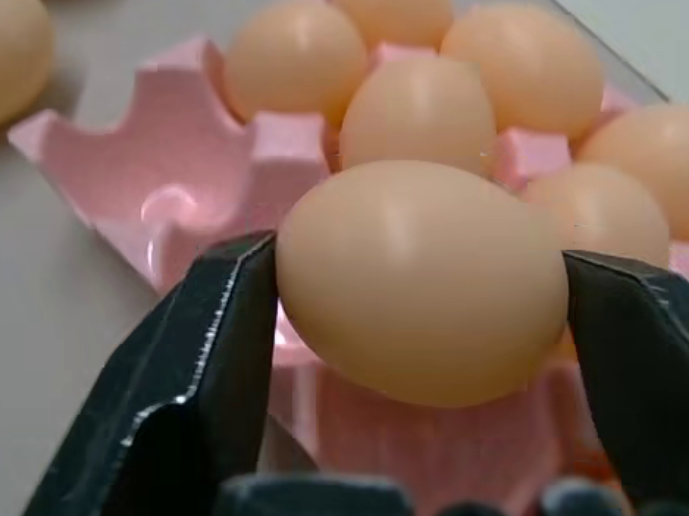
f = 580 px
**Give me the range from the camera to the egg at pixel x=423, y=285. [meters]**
0.08 meters

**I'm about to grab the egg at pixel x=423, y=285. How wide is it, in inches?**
2 inches

